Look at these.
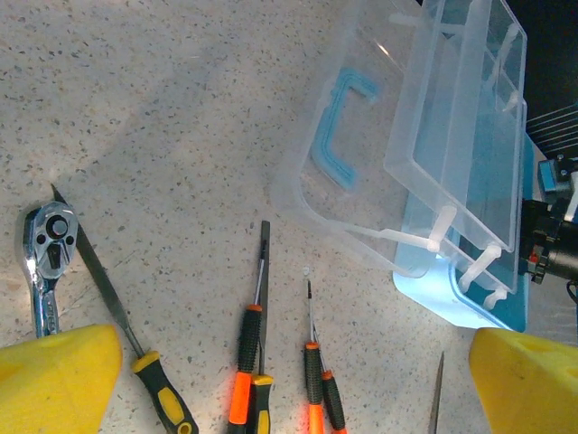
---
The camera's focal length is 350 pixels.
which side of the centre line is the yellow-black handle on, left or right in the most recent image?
left

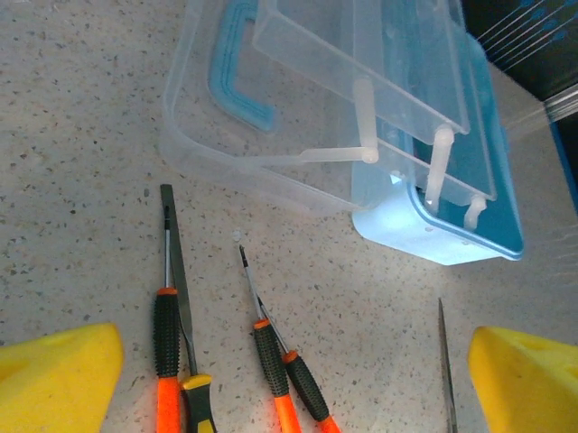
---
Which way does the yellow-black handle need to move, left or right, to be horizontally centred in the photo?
right

